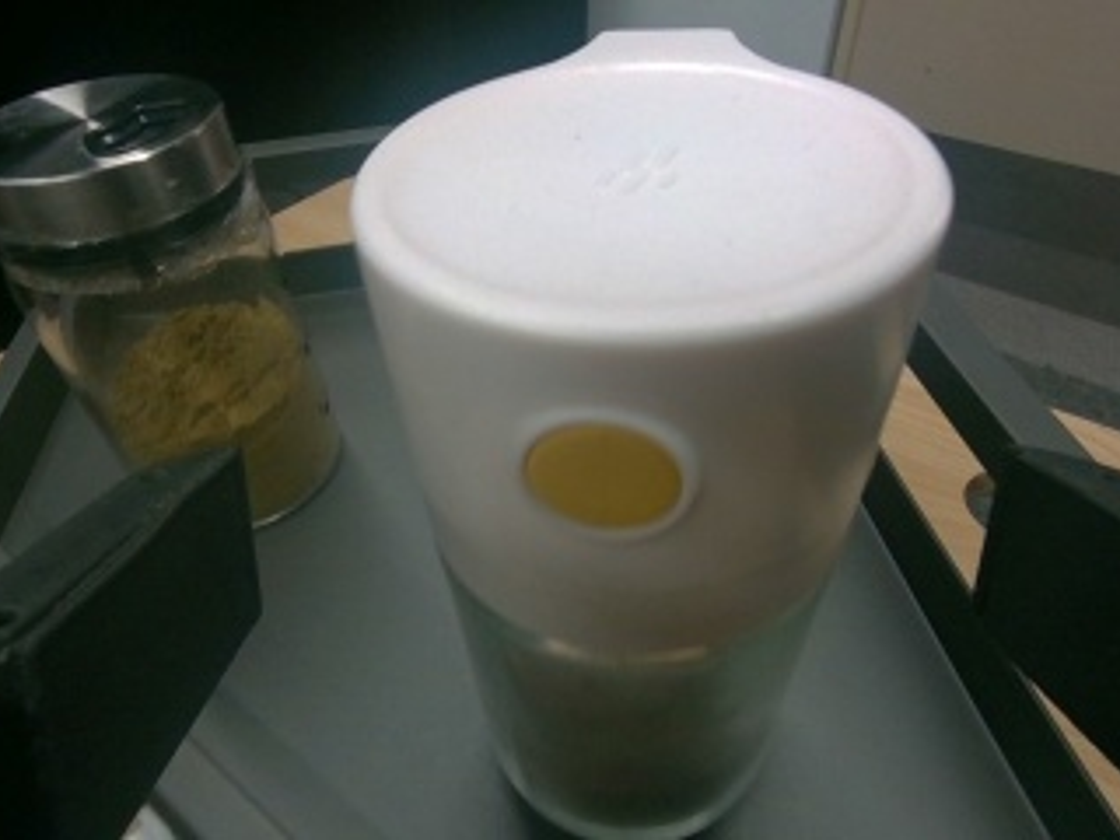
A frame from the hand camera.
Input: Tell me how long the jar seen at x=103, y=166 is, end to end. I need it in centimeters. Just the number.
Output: 11.1
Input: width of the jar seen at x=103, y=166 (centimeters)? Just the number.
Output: 5.1
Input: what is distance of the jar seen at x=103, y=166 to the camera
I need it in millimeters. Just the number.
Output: 136
